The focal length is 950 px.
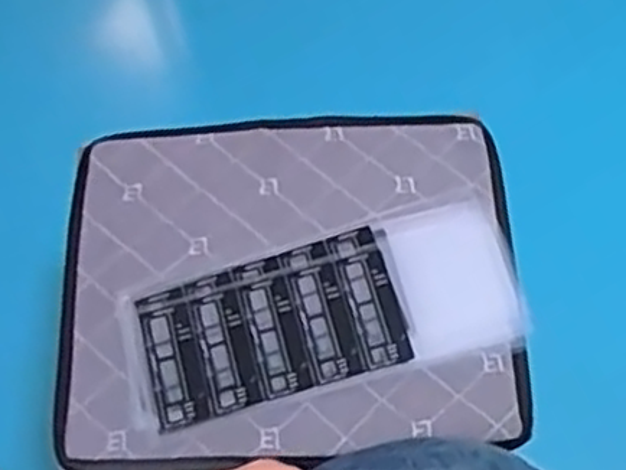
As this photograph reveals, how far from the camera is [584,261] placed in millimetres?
2362

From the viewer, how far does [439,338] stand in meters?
0.661

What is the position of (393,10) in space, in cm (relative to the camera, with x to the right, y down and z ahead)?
(14.9, -41.7, 174.7)

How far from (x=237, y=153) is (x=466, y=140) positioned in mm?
181

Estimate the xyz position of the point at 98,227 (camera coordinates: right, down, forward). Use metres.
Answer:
(-0.161, -0.006, 0.726)

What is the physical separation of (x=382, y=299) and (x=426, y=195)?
0.296 feet

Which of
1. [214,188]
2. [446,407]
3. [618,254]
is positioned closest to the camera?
[446,407]

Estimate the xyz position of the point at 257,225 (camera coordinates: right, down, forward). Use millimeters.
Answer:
(-42, -7, 715)

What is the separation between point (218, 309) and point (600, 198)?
5.783ft

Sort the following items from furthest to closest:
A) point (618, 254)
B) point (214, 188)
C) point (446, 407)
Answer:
point (618, 254)
point (214, 188)
point (446, 407)

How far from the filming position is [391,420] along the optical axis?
653 millimetres

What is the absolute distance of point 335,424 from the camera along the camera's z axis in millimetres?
654

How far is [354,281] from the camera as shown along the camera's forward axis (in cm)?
68.7

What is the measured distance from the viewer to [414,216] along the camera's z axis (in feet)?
2.311

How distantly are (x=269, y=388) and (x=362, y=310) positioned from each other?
0.086 meters

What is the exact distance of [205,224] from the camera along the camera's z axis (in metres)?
0.720

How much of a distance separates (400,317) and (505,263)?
3.51 inches

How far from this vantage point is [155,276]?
2.277 feet

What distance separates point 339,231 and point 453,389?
144 mm

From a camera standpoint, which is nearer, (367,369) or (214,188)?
(367,369)

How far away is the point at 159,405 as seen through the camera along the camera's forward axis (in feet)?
2.169

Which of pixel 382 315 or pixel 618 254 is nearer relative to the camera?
pixel 382 315

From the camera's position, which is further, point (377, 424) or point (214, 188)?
point (214, 188)
